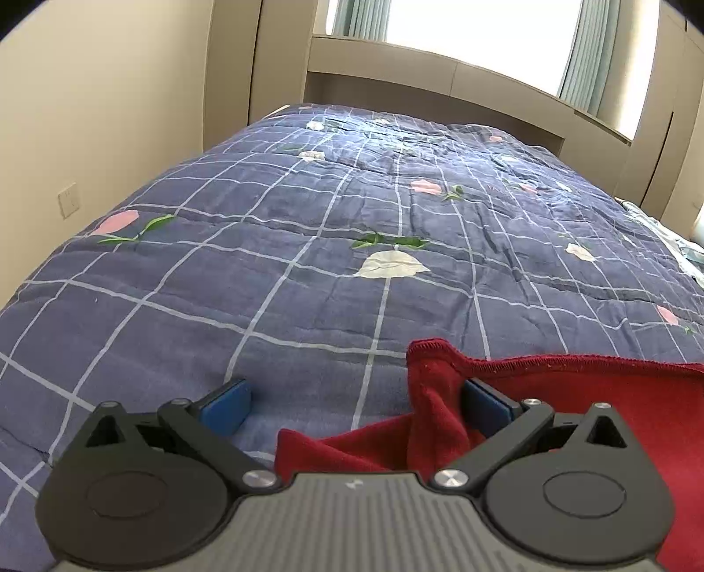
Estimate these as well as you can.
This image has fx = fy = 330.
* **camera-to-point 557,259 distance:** 31 cm
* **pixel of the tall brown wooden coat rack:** Not visible
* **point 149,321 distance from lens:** 15 cm
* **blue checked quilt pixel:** 307,263
